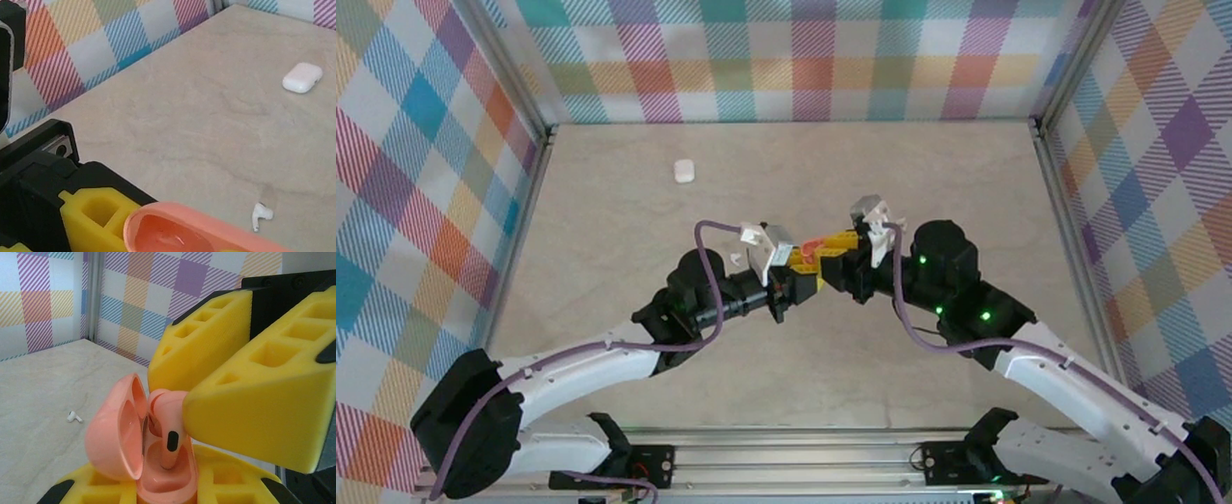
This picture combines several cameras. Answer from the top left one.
The white earbud at (260, 211) and the surface at (160, 11) differ in depth, and the closer of them is the white earbud at (260, 211).
From the lens, the surface at (237, 145) is about fifty-two centimetres away.
Comparing how far the surface at (248, 35) and the surface at (303, 248) are from the camera, the nearer is the surface at (303, 248).
From the lens, the surface at (175, 147) is about fifty-five centimetres away.
The surface at (90, 57) sits seventy-eight centimetres from the camera.
The range from the camera to the surface at (59, 10) is seventy centimetres.
The surface at (303, 248) and the surface at (175, 147) are twenty-three centimetres apart.
